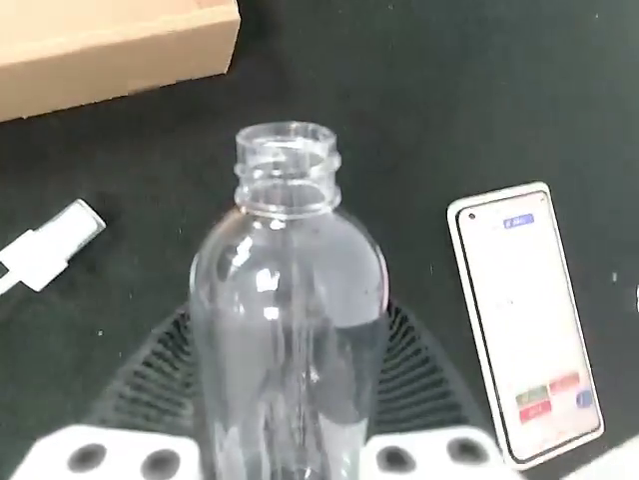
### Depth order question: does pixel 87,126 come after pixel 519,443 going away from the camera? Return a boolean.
False

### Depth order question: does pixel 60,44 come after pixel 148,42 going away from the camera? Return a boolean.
False

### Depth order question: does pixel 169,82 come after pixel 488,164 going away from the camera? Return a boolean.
False

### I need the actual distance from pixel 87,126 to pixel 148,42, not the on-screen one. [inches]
About 2.5 inches.

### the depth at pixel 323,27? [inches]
About 10.5 inches.

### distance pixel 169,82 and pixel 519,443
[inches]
About 11.4 inches.

